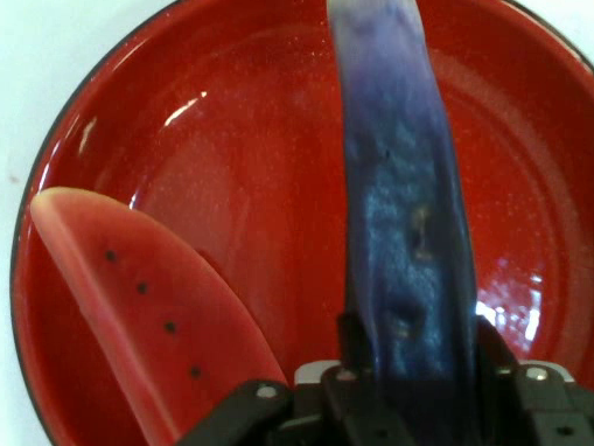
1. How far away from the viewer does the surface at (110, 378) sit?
approximately 284 millimetres
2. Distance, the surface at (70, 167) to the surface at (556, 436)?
approximately 225 millimetres
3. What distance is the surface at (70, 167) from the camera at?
approximately 284 millimetres
